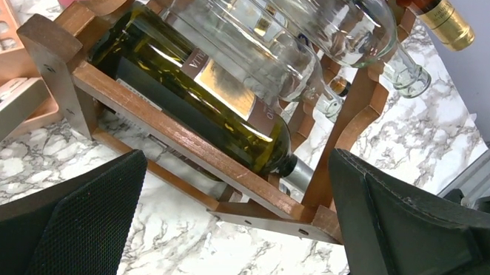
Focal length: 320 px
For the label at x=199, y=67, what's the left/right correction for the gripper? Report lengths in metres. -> 0.037 meters to the left.
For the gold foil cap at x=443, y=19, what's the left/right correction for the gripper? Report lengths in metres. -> 0.204 meters to the right.
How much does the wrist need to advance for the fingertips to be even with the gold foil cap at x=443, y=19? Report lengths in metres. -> Approximately 0.199 meters.
